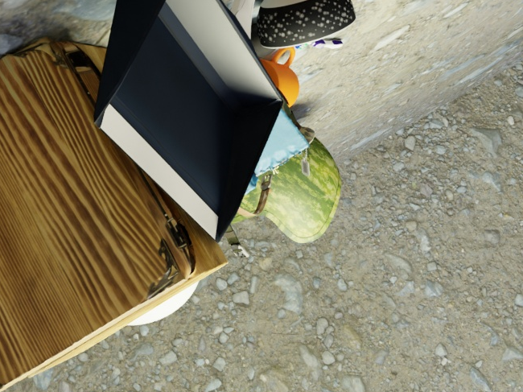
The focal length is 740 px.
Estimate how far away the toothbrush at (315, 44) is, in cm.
120.9
